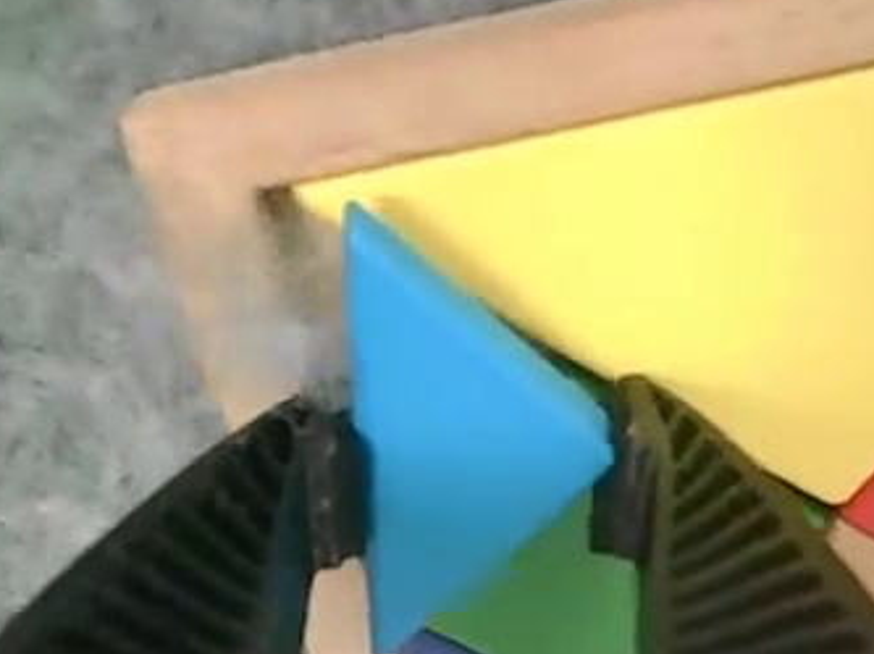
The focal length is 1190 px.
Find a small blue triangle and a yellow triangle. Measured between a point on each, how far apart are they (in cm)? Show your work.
Small blue triangle: at (481, 437), depth ≈ 11.2 cm
Yellow triangle: at (801, 253), depth ≈ 12.0 cm
Offset in the image plane ≈ 3.7 cm
Depth offset = 12.0 − 11.2 = 0.8 cm
Distance = √(offset in the image plane² + depth offset²) = √(3.7² + 0.8²) = 3.8 cm
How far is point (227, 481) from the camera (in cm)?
10.6
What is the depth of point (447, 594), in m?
0.119
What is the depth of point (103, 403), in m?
0.136
